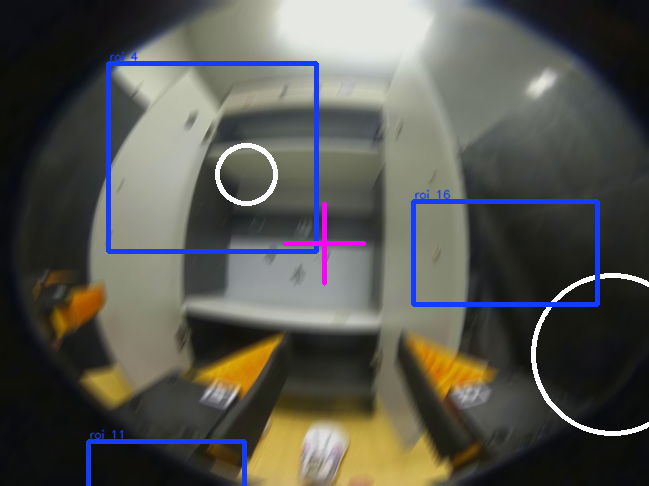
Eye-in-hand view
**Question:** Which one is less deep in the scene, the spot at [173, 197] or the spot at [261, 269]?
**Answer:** spot at [173, 197]

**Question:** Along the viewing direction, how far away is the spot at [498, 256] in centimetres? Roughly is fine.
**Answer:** 79

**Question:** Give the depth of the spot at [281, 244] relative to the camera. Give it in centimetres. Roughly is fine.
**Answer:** 71

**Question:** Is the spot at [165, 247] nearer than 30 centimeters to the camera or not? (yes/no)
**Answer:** no

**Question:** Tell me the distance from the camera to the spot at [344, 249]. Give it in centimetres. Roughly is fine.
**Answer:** 70

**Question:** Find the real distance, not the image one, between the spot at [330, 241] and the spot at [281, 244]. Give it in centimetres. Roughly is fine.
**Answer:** 16

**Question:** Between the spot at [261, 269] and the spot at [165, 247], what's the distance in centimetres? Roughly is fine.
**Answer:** 36

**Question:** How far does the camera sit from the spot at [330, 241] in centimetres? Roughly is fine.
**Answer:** 71

